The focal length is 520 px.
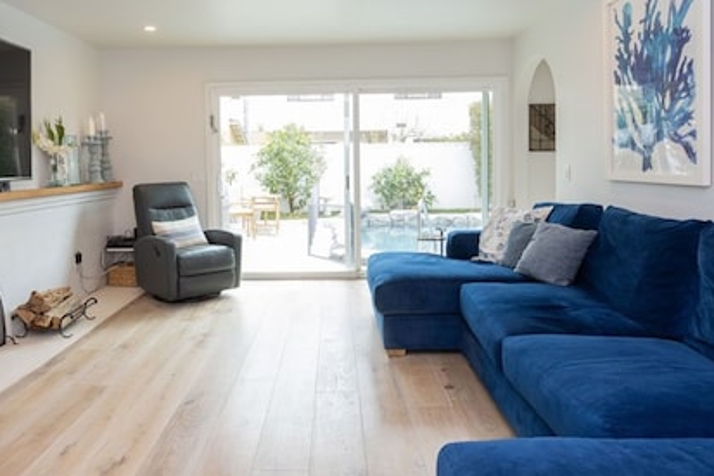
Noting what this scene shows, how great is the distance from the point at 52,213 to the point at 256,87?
2267 mm

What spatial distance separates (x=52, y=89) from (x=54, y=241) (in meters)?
1.28

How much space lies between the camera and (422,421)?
254 centimetres

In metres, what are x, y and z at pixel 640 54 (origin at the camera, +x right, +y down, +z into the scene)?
(1.56, -1.03, 3.01)

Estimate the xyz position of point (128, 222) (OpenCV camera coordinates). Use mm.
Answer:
(-2347, -164, 5140)

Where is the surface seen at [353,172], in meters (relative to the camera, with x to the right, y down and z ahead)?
(-0.05, -0.68, 5.29)

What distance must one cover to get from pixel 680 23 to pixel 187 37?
3726 millimetres

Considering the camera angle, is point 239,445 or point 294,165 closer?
point 239,445

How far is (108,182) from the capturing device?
15.6 ft

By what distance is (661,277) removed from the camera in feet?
8.30

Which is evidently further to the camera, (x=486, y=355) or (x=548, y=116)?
(x=548, y=116)

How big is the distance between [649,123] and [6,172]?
3.85m

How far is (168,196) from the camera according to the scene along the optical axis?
475 centimetres

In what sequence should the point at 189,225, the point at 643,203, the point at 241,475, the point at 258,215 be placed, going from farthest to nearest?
the point at 258,215
the point at 189,225
the point at 643,203
the point at 241,475

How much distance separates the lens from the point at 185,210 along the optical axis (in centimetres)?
481

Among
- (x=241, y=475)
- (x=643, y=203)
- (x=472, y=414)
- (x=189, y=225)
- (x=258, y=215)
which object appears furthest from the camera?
(x=258, y=215)

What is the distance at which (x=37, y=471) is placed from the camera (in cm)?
202

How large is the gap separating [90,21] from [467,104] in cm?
359

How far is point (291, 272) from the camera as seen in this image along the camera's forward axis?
5.36 m

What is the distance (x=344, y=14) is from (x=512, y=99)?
2.06 metres

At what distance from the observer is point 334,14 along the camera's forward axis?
13.0ft

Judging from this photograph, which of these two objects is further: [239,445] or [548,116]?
[548,116]

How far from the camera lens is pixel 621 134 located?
3.28 metres
